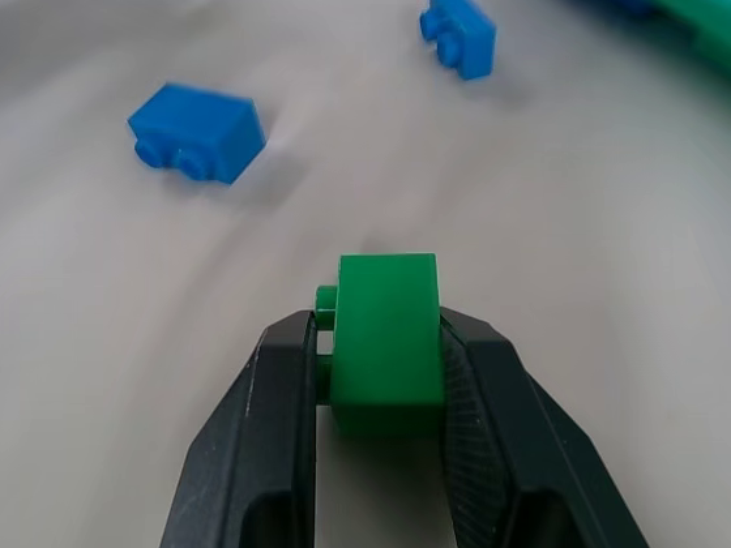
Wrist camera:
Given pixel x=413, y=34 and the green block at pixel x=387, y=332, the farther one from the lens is pixel x=413, y=34.
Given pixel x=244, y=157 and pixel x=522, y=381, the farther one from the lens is pixel x=244, y=157.
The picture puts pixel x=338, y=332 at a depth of 3.5 inches.
